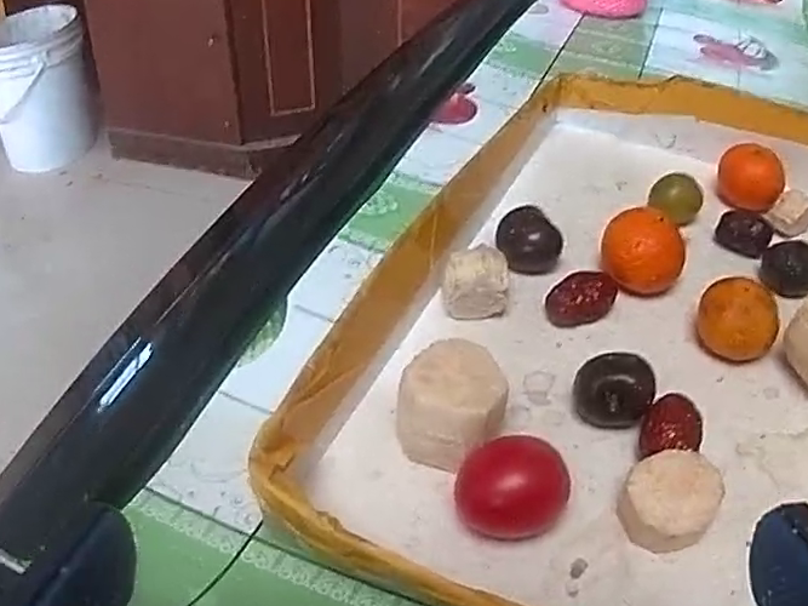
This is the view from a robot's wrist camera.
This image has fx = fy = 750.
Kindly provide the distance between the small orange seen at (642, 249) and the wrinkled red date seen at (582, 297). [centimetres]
3.2 centimetres
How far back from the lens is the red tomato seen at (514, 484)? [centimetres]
19.5 centimetres
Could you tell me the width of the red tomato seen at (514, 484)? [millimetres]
32 millimetres
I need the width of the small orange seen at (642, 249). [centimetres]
3.4 centimetres
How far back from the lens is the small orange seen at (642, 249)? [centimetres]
27.9 centimetres
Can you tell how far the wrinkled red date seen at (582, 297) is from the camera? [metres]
0.274 metres
